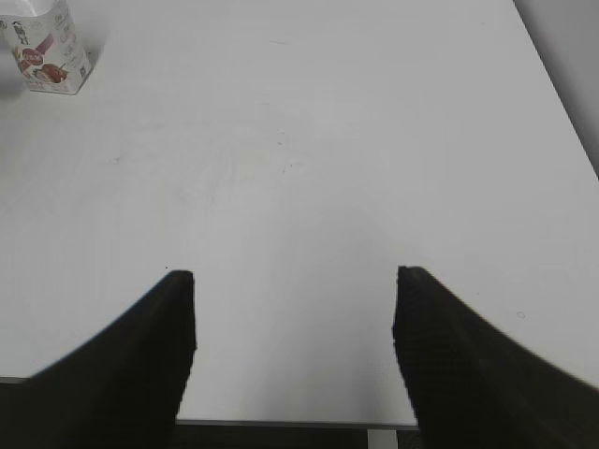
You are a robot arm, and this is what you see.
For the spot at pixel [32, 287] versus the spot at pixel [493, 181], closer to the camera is the spot at pixel [32, 287].
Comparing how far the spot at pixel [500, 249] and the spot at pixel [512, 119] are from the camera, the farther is the spot at pixel [512, 119].
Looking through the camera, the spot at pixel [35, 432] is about 2.3 in away.
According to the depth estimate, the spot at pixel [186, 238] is 15.7 in from the camera.
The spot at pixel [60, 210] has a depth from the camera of 16.2 in.
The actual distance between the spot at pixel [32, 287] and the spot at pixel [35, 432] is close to 14.1 in.
